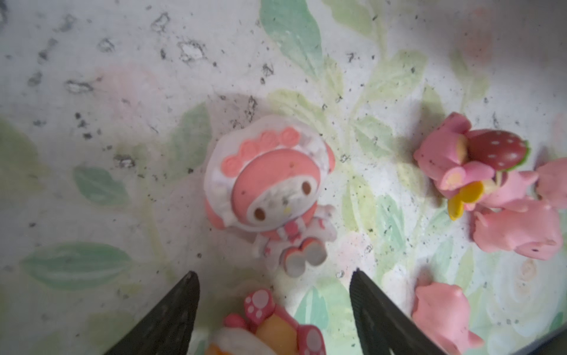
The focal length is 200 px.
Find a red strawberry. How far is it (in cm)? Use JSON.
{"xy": [497, 148], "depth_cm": 10.7}
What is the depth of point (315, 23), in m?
0.114
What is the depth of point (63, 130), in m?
0.081
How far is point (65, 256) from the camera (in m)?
0.084
